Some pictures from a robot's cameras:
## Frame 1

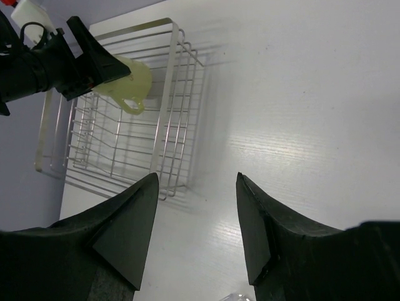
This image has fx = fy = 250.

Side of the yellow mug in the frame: left.
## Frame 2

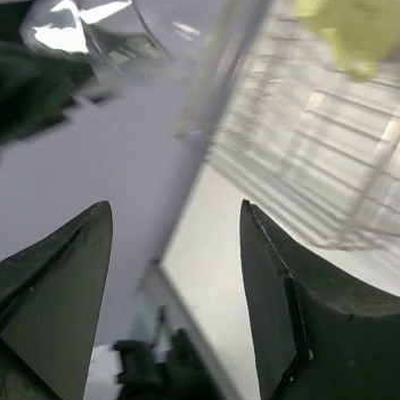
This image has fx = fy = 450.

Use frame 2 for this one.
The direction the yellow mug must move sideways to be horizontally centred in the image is left.
